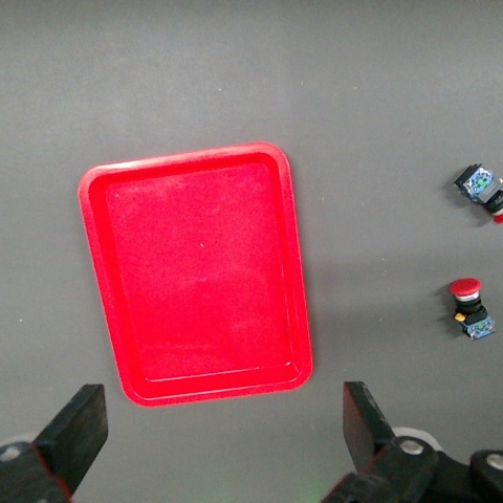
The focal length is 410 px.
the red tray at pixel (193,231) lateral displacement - 6.7 centimeters to the left
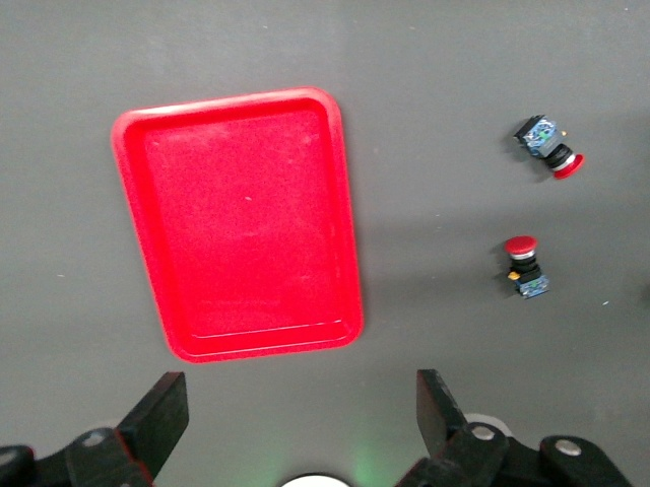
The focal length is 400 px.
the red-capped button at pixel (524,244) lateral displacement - 26.1 centimeters to the right
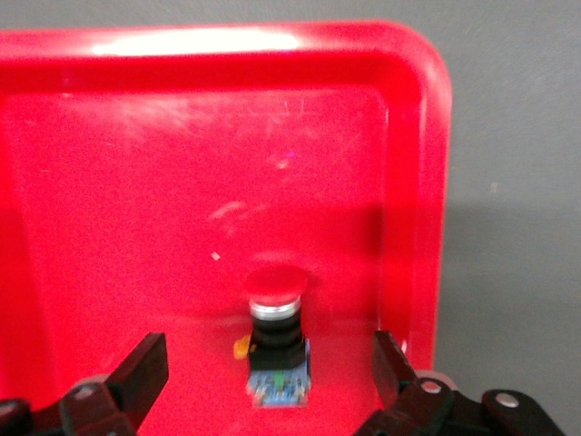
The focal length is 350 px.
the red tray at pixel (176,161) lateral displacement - 5.7 centimeters to the left
